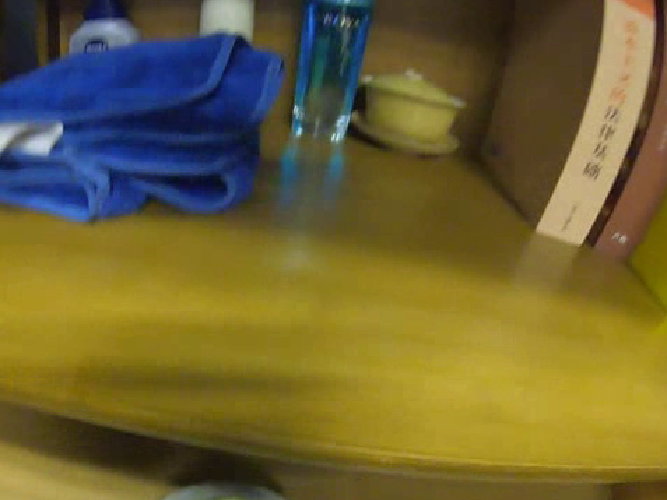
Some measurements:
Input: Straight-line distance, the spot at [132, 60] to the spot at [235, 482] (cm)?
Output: Estimated: 27.5 cm.
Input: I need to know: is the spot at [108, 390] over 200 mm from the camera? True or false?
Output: False.
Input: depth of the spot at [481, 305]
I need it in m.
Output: 0.204 m.
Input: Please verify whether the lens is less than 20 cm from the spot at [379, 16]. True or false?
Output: False.
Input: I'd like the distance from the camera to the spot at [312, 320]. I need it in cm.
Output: The camera is 16.8 cm from the spot at [312, 320].
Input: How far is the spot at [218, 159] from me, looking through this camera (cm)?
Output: Maybe 20.7 cm.
